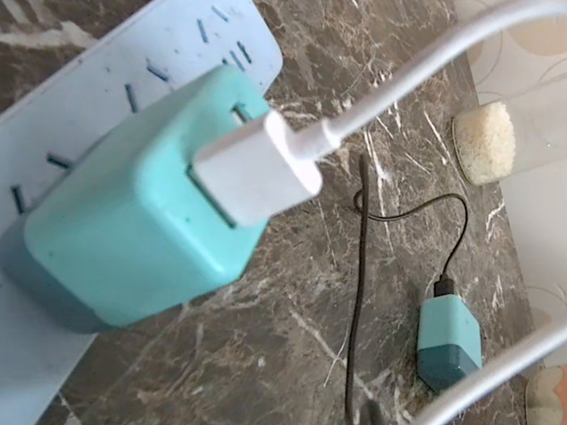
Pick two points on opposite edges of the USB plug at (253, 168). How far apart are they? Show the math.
Actual size: about 1.4 cm
Edges: (233, 133), (278, 213)
Size in the image = sqrt((278 - 233)^2 + (213 - 133)^2) = 92 px
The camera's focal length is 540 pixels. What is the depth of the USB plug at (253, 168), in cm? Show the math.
Depth = focal length * actual size / size in the image = 540 * 1.4 / 92 = 8.2 cm
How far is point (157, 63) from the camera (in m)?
0.153
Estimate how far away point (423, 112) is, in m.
0.425
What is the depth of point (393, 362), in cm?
28.9
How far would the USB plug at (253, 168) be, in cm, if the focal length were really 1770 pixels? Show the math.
Depth = focal length * actual size / size in the image = 1770 * 1.4 / 92 = 26.9 cm
